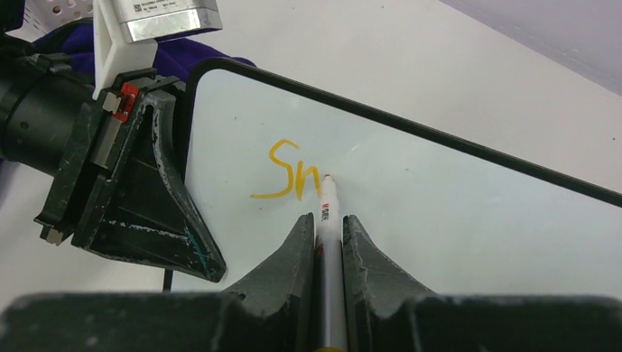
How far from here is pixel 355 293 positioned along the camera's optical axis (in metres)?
0.080

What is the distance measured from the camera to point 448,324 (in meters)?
0.032

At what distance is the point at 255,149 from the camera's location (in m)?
0.221

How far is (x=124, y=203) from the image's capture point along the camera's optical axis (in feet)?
0.737

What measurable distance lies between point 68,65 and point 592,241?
0.307 m

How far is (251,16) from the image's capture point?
48.8 cm

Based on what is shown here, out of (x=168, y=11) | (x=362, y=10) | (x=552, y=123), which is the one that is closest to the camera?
(x=168, y=11)

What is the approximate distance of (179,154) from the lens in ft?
0.763

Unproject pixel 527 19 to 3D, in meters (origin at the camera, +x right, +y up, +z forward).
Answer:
(0.291, 0.210, 0.505)

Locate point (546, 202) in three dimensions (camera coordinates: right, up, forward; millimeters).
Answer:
(125, -14, 199)

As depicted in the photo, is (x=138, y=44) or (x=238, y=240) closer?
(x=138, y=44)

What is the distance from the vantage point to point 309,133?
0.211 m

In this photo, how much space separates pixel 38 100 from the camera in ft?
0.691

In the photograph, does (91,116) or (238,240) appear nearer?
(91,116)

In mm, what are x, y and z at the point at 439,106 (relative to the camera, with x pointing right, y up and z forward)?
(151, 82, 450)

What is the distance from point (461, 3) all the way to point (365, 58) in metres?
0.187

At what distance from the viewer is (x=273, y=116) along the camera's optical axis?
212 mm

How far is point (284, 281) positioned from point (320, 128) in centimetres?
13.4

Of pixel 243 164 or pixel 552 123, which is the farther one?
pixel 552 123

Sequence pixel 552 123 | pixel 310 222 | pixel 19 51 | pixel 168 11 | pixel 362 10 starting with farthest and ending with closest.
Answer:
pixel 362 10 > pixel 552 123 > pixel 19 51 > pixel 168 11 > pixel 310 222

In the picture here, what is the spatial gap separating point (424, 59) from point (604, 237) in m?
0.338

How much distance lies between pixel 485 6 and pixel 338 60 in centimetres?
23.6

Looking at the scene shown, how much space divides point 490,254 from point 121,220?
0.691 feet
